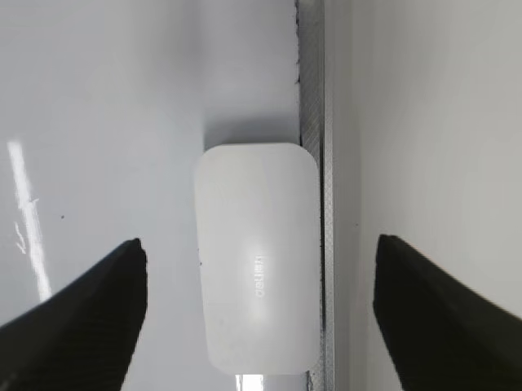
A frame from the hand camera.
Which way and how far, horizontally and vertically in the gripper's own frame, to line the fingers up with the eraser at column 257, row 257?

0.1 centimeters right and 6.7 centimeters down

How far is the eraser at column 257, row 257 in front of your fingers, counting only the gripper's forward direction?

9.8 centimeters

